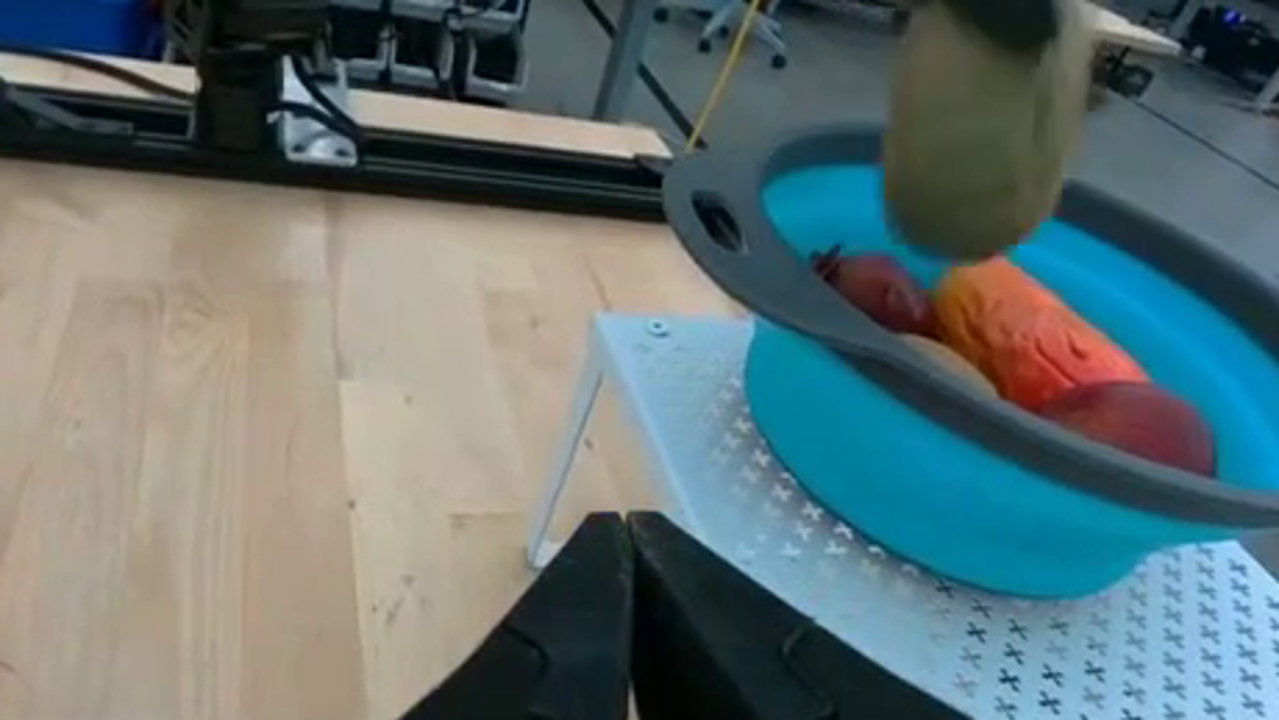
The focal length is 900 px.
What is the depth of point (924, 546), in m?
0.257
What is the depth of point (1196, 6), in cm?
527.0
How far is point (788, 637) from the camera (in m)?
0.071
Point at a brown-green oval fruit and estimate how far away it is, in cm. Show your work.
Position in the image: (988, 101)
Edges: (891, 109), (1076, 137)
Span in the image = √((1076 − 891)² + (137 − 109)²) = 187 px
True span ≈ 4.7 cm
Distance = focal length × true span ÷ span in the image = 900 × 4.7 ÷ 187 = 22.6 cm
